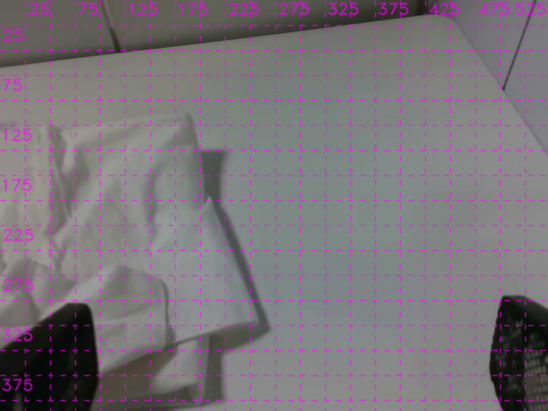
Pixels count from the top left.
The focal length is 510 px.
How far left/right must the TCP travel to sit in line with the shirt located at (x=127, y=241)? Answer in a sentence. It comes to 13.0 centimetres left.
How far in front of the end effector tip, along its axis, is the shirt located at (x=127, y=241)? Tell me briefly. Estimated 30.9 centimetres.
